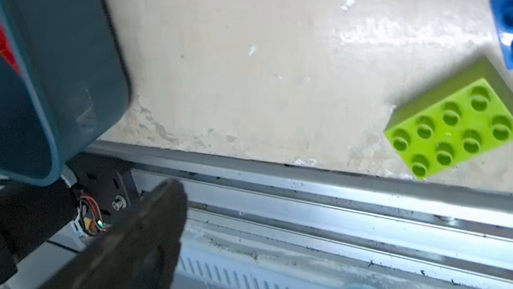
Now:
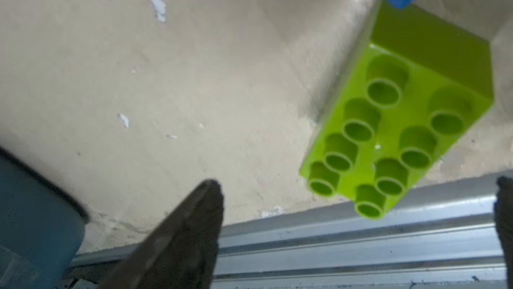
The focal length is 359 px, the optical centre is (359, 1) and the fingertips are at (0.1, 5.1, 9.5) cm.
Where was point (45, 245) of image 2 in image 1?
[106, 110]
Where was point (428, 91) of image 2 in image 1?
[494, 114]
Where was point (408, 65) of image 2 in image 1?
[493, 97]
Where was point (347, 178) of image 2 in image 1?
[420, 144]
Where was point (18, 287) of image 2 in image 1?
[82, 130]
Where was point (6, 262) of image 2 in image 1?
[86, 106]
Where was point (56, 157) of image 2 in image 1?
[157, 50]
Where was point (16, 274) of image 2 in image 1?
[86, 120]
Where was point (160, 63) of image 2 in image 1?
[317, 29]
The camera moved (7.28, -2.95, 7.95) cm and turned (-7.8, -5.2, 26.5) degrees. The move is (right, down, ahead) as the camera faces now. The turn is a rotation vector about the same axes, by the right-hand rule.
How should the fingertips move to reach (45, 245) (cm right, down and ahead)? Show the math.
Same point in image 1: (106, 110)
Lens distortion: small
Without the rotation = (106, 110) rotated by (7.8, 5.2, -26.5) degrees = (217, 140)
Disparity in x = 217 - 45 = 172 px
Pixels from centre = 217 - 359 = -142 px
Depth = (focal length × move right - pixels from centre × move ahead) / disparity = (359 × 7.28 - (-142) × 7.95) / 172 = (2613.52 - (-1128.9)) / 172 = 3742.42 / 172 = 21.8 cm
Right of the camera ≈ -19.1 cm
Down from the camera ≈ 13.9 cm
From the fingertips = (right, down, depth) - fingertips = (-19.1, 13.9, 21.8) - (0.1, 5.1, 9.5) = (-19.2, 8.8, 12.3) cm
If I closed now, would that point be between the fingertips? no
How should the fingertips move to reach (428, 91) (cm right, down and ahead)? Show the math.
Same point in image 1: (494, 114)
Lens distortion: small
Without the rotation = (494, 114) rotated by (7.8, 5.2, -26.5) degrees = (555, -13)
Disparity in x = 555 - 428 = 127 px
Pixels from centre = 555 - 359 = 196 px
Depth = (focal length × move right - pixels from centre × move ahead) / disparity = (359 × 7.28 - 196 × 7.95) / 127 = (2613.52 - 1558.2) / 127 = 1055.32 / 127 = 8.3 cm
Right of the camera ≈ 1.6 cm
Down from the camera ≈ 1.9 cm
From the fingertips = (right, down, depth) - fingertips = (1.6, 1.9, 8.3) - (0.1, 5.1, 9.5) = (1.5, -3.2, -1.2) cm
If I closed now, would that point be between the fingertips? no
